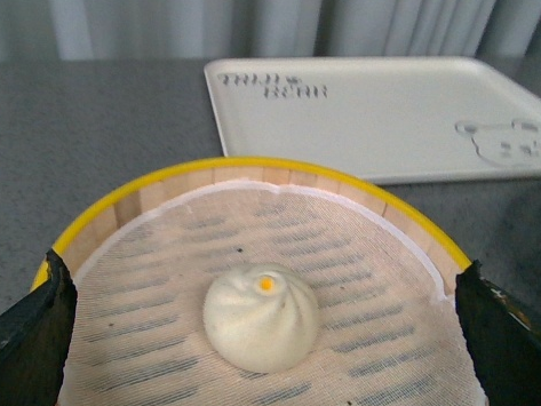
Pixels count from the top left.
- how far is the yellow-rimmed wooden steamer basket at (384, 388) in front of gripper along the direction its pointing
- 2.4 in.
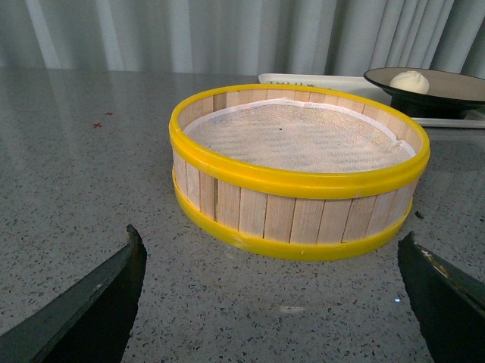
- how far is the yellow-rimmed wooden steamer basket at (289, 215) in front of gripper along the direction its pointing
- 3.0 in.
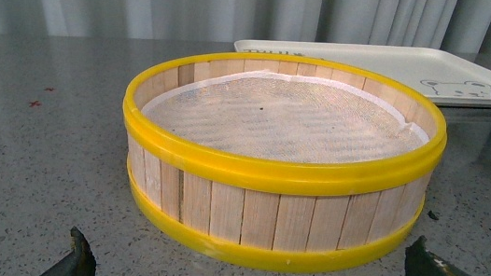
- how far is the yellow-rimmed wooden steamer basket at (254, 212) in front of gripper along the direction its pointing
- 3.0 in.
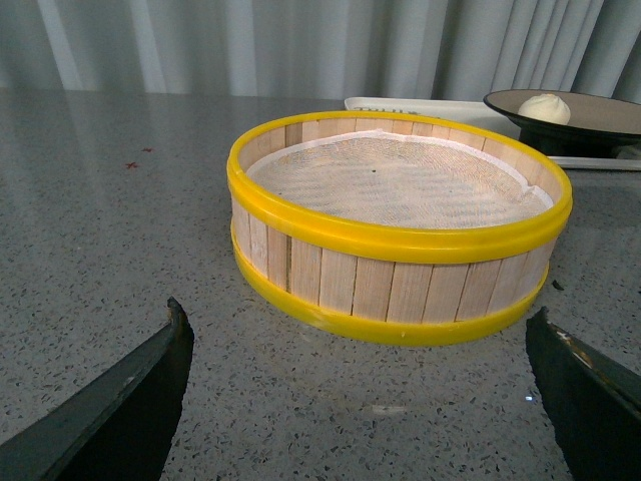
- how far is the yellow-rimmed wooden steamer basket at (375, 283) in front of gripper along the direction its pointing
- 3.0 in.
